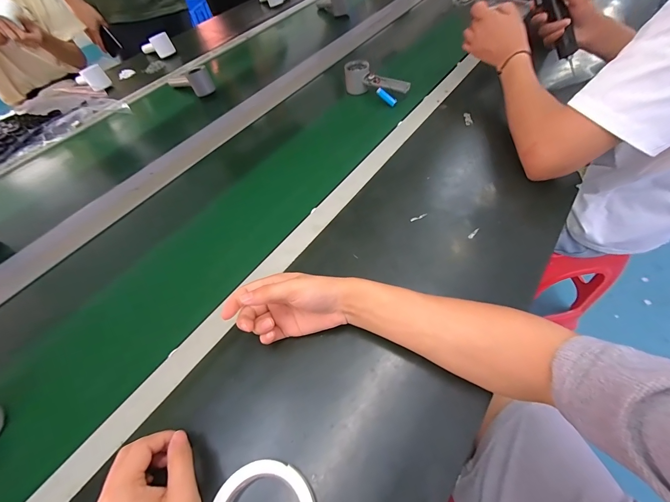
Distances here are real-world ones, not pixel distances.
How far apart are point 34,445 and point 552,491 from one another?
67.7 cm

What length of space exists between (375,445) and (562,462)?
30.5 centimetres

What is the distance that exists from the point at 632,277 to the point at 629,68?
3.392 feet

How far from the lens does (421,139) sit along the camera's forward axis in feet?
1.919

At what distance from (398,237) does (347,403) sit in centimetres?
24.8

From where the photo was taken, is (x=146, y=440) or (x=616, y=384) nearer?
(x=616, y=384)

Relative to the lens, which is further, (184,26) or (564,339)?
(184,26)

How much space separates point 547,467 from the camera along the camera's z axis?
42.7 cm

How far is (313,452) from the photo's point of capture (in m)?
0.321

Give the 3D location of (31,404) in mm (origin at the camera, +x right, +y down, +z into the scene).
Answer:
(-403, 203, 401)

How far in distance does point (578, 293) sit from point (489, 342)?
983mm

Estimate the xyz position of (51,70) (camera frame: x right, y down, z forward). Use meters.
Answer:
(-0.980, -0.623, 1.043)

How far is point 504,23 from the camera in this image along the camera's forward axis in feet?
1.866

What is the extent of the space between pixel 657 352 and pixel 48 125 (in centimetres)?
188.8

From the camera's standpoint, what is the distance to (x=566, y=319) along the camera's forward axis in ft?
3.226

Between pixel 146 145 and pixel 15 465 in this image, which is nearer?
pixel 15 465

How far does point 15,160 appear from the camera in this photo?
709 mm

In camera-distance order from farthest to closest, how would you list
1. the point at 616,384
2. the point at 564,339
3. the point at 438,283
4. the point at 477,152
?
the point at 477,152
the point at 438,283
the point at 564,339
the point at 616,384

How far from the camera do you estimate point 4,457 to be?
35.5 centimetres

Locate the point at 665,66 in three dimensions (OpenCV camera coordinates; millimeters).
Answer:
(407, -227, 372)

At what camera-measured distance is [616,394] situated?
0.754ft

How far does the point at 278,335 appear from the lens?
1.233ft

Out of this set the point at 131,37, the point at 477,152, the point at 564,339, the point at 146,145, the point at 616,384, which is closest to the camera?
the point at 616,384
